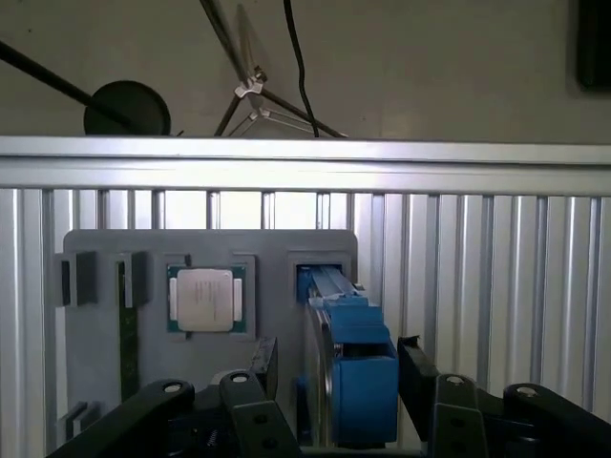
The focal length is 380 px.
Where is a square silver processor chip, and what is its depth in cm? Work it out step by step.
Position in the image: (204, 290)
Endpoints: (204, 269), (204, 331)
Size in pixels = 331 - 269 = 62 px
Physical size ~ 4.2 cm
Depth = focal length * physical size / size in pixels = 380 * 4.2 / 62 = 25.7 cm
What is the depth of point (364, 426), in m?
0.12
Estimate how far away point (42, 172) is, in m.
0.27
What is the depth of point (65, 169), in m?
0.27
